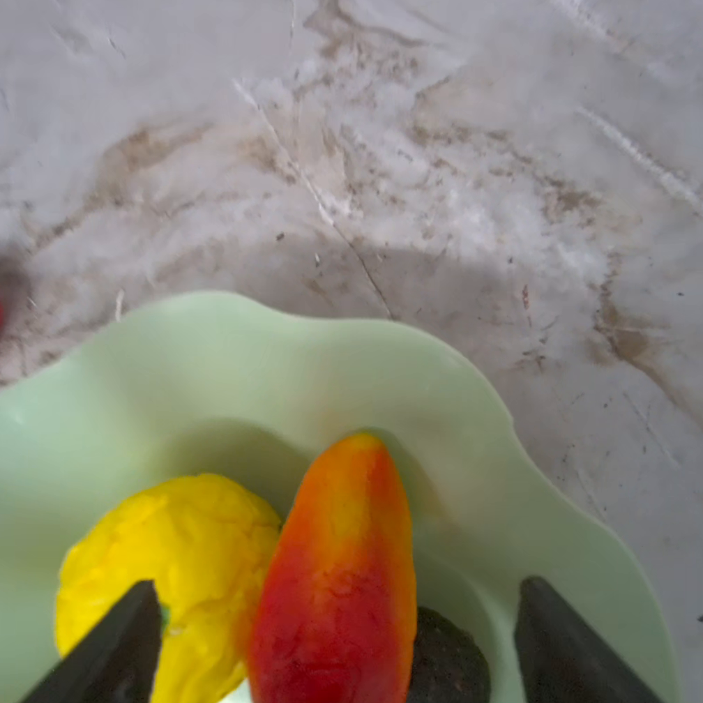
In Hebrew reading order, which of the elongated red-yellow fruit seen at (333,628) or the bumpy yellow citrus seen at (190,535) would be read last?
The bumpy yellow citrus.
If a robot misplaced the bumpy yellow citrus seen at (190,535) onto the elongated red-yellow fruit seen at (333,628)'s location, which direction in the image fixes it, left or right?
Left.
